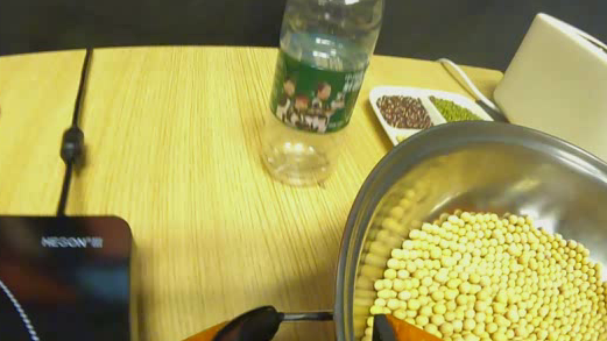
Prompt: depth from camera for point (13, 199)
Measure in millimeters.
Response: 195 millimeters

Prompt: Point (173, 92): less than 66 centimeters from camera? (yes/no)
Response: yes

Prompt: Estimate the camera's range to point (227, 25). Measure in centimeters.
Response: 43.3 centimeters

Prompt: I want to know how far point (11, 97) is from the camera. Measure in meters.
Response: 0.268 meters

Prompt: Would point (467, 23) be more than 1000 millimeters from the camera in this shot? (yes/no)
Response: no

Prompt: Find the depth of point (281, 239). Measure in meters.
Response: 0.232 meters

